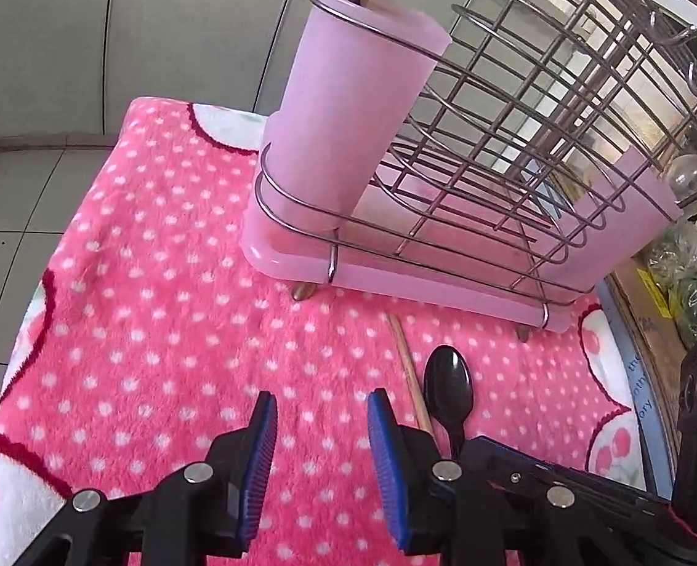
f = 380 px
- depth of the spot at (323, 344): 0.220 meters
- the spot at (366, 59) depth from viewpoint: 0.130 meters
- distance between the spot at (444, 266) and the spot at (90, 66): 0.934 meters
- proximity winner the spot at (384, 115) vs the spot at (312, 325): the spot at (384, 115)
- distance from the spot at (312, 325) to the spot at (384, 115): 0.127 meters
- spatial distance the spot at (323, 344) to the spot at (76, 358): 0.139 meters
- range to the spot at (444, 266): 0.243 meters
